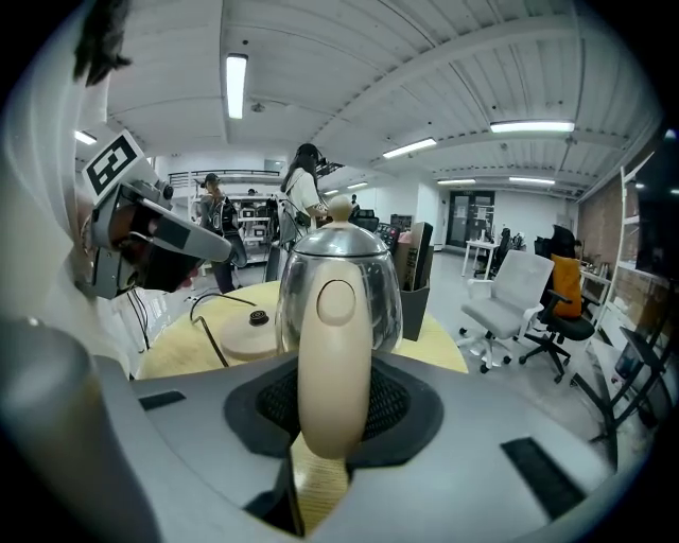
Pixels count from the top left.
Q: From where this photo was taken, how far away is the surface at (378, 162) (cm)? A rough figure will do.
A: 413
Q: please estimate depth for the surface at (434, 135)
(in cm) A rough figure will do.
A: 236
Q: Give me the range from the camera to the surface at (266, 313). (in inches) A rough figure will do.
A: 12
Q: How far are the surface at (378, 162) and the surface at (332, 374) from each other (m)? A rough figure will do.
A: 5.29
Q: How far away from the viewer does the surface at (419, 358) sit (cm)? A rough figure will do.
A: 22
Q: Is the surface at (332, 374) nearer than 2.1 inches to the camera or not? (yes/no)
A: no
